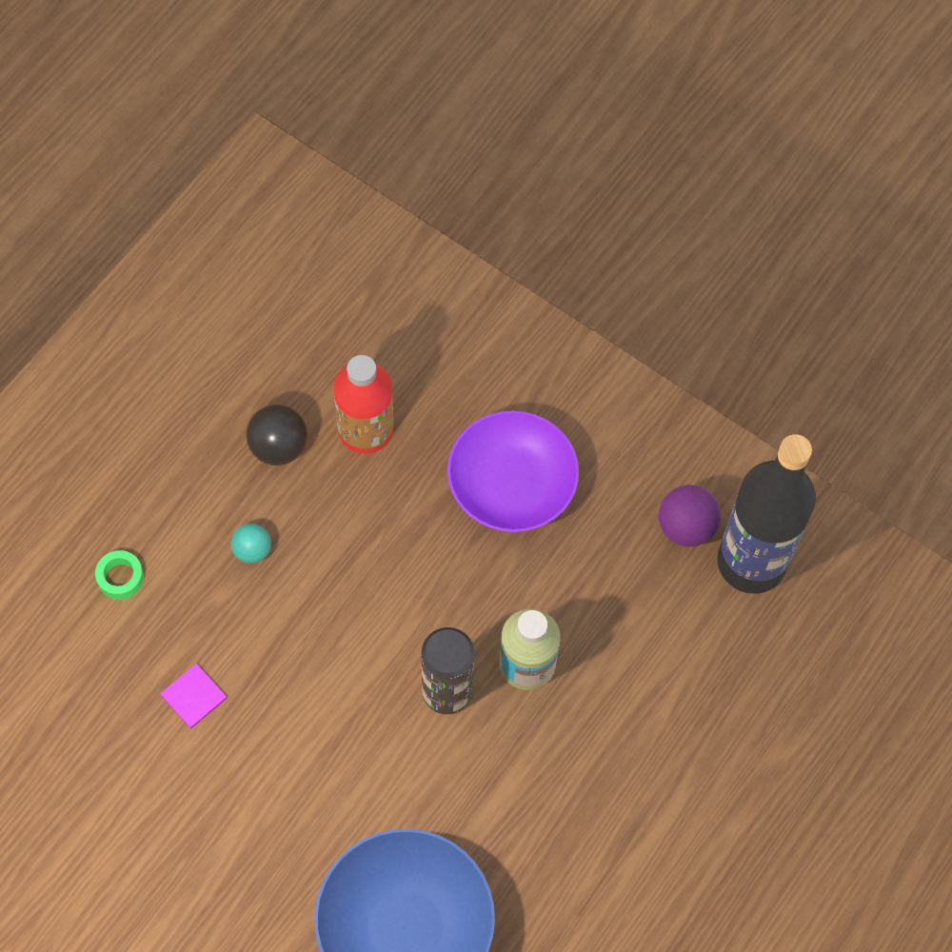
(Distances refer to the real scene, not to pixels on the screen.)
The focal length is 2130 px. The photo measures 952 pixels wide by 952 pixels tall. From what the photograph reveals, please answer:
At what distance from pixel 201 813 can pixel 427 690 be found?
0.869 feet

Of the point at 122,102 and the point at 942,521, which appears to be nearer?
the point at 942,521

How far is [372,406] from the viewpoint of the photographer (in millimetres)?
2243

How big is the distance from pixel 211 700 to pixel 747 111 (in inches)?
61.59

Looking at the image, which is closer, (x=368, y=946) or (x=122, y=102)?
(x=368, y=946)

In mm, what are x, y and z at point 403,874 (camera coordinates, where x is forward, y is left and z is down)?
(2153, 74, 403)

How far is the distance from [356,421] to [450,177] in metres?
1.118

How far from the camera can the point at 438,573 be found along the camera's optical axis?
7.514 ft

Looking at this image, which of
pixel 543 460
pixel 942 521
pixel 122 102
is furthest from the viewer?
pixel 122 102

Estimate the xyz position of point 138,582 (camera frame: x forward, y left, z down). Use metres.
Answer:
(2.260, 0.359, 0.113)

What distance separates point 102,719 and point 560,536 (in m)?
0.525

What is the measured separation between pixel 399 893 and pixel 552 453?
0.509 metres

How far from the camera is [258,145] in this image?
2.495m

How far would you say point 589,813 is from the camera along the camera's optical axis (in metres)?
2.191

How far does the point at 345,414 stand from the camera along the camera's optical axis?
2.263 meters

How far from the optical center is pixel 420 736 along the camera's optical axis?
221.9 centimetres

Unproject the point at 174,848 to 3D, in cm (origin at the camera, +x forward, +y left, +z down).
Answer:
(216.8, 30.7, 38.0)

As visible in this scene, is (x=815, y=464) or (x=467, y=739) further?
(x=815, y=464)

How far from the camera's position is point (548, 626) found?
2159 millimetres

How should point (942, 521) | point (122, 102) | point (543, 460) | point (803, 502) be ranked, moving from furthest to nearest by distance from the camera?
point (122, 102), point (942, 521), point (543, 460), point (803, 502)

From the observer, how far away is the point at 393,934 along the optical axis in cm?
213.4

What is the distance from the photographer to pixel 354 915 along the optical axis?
7.009 feet

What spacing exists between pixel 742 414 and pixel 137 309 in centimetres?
108.3
